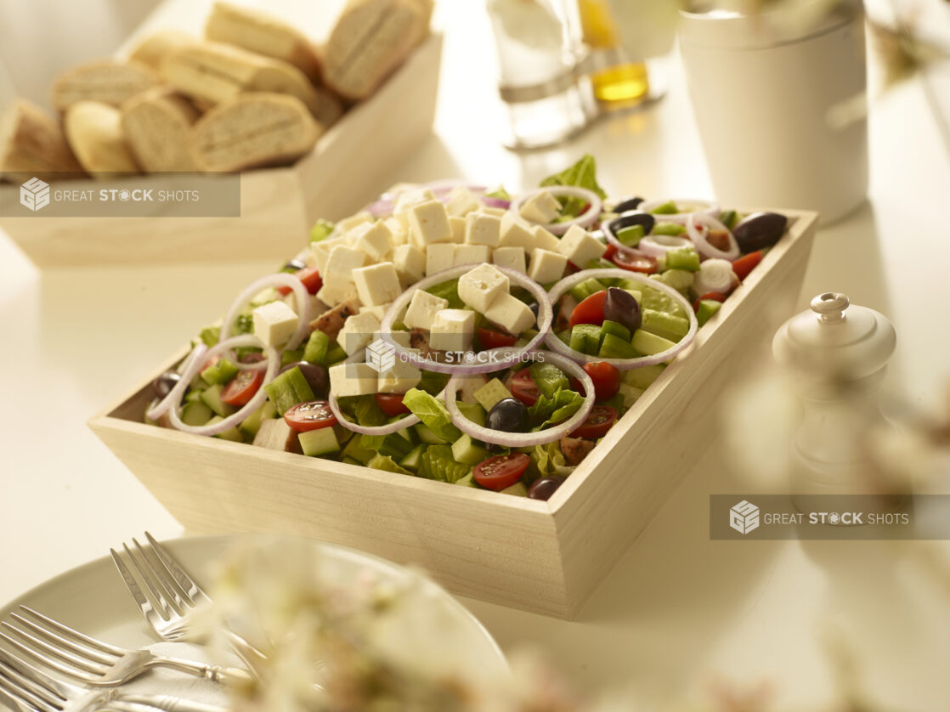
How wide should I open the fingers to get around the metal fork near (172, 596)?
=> Somewhere near 2.4 centimeters.
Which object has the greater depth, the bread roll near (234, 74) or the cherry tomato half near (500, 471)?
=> The bread roll.
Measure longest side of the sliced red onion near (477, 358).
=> Somewhere around 7.2 centimeters.
